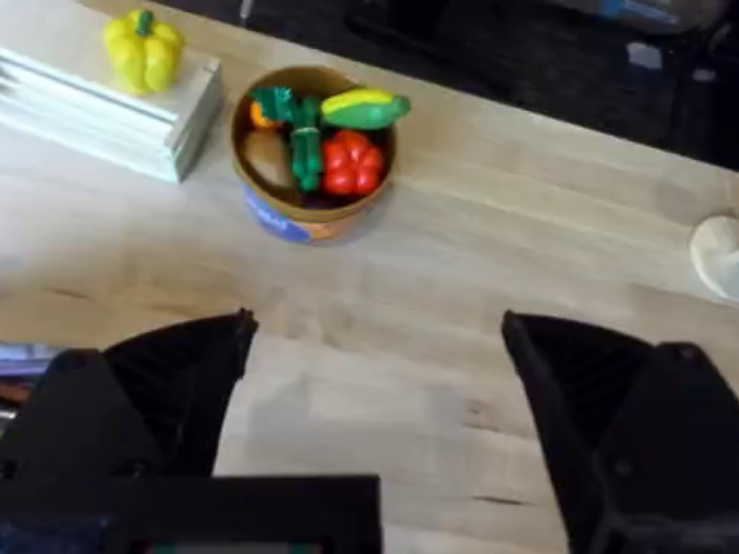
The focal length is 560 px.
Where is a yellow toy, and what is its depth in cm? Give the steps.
Position in the image: (142, 40)
Opposite edges: (113, 66), (180, 36)
Apparent span = √((180 − 113)² + (66 − 36)²) = 73 px
Actual span ≈ 5.7 cm
Depth = focal length × actual span / apparent span = 560 × 5.7 / 73 = 43.7 cm
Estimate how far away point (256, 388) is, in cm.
48.1
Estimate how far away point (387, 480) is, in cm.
48.1
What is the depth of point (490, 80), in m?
1.657
